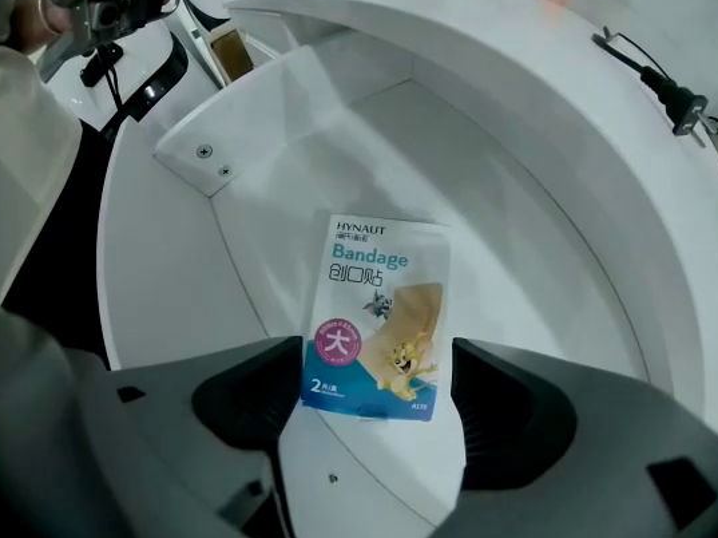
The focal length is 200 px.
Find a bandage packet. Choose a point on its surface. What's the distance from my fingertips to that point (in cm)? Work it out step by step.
Where the fingertips would meet: at (358, 335), depth ≈ 10.7 cm
Bandage packet: at (376, 319), depth ≈ 12.6 cm
Ahead = object depth - fingertip depth = 12.6 - 10.7 = 1.9 cm
Right of the fingertips ≈ 1.0 cm
Down from the fingertips ≈ -0.2 cm
Distance = sqrt(ahead^2 + right^2 + down^2) = sqrt(1.9^2 + 1.0^2 + (-0.2)^2) = 2.2 cm
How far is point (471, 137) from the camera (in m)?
0.183
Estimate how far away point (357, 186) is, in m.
0.174
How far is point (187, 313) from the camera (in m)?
0.085
